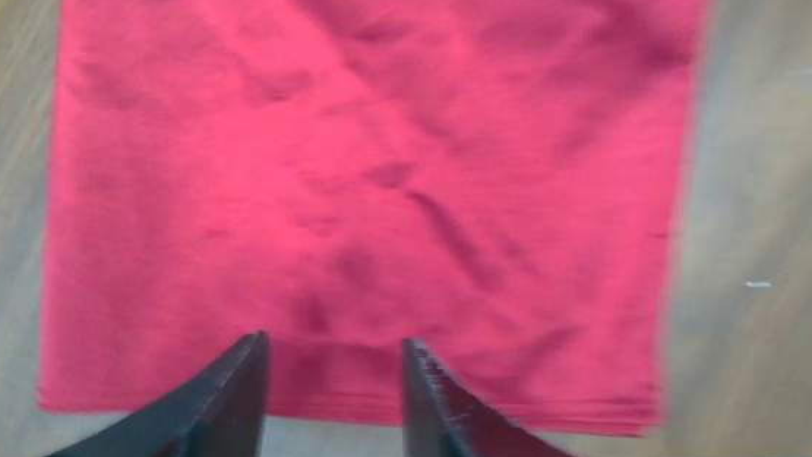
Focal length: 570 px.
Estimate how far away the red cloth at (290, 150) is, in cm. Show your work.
Real span ≈ 23.7 cm
Opposite edges: (53, 141), (678, 167)
Span in pixels = √((678 − 53)² + (167 − 141)²) = 626 px
Depth = focal length × real span / span in pixels = 570 × 23.7 / 626 = 21.6 cm
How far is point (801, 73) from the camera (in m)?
0.224
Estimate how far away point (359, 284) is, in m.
0.214
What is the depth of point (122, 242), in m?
0.210
